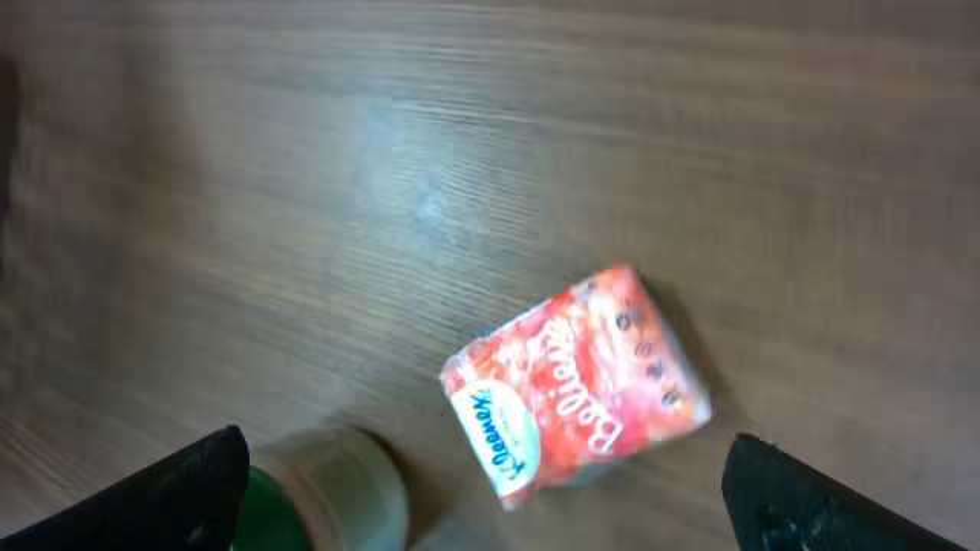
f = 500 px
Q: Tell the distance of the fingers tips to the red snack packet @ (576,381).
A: Approx. 63 millimeters.
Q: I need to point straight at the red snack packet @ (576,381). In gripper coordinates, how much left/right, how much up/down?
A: 27 millimeters right and 21 millimeters down.
